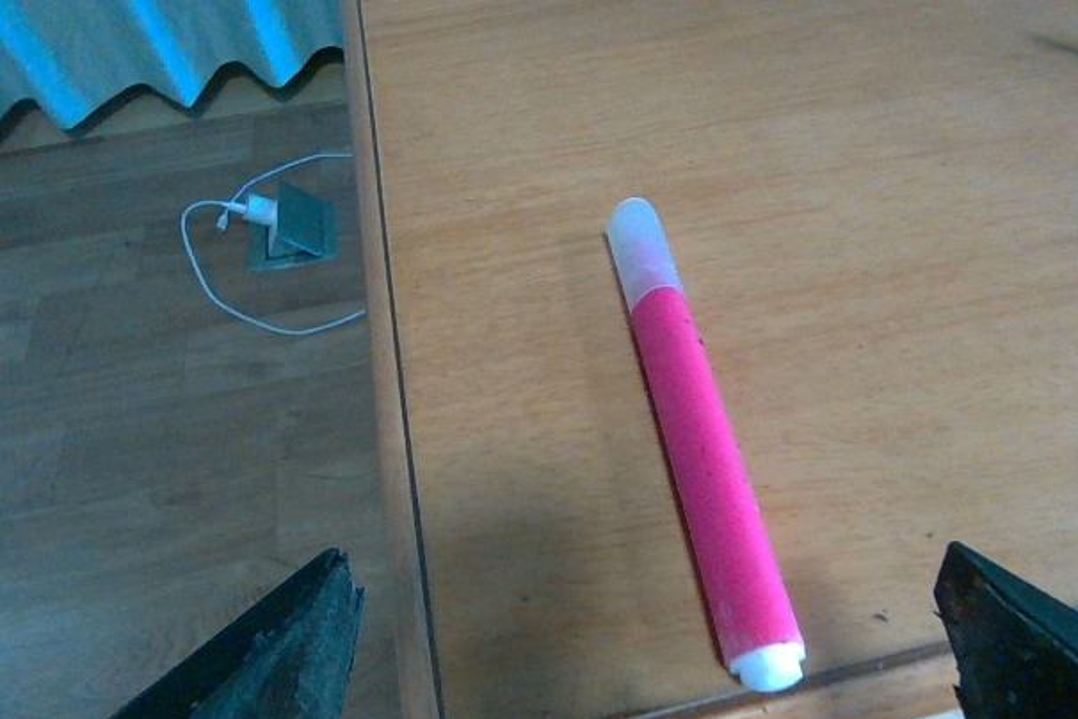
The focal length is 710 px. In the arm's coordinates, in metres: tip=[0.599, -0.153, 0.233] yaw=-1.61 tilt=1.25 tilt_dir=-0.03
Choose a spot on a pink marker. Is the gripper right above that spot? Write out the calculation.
Pink marker: at (710, 483)
Where the gripper would land: (620, 710)
Gap right in the image ≈ 0.020 m
Gap up in the image ≈ 0.041 m
Image right, in the arm's axes = (cos(yaw), sin(yaw)) = (cos(-1.61), sin(-1.61)) = (-0.039, -0.999)
Image up, in the arm's axes = (-sin(yaw), cos(yaw)) = (0.999, -0.039)
Move = gap right * image right + gap up * image up = 0.020 * (-0.039, -0.999) + 0.041 * (0.999, -0.039) = (0.040, -0.022) m
New position = tip + move = (0.599, -0.153) + (0.040, -0.022) = (0.639, -0.175) m
Distance to move = sqrt(0.040^2 + (-0.022)^2) = 0.046 m
Lined up (within 0.02 m)? 0.046 >= 0.02, so no
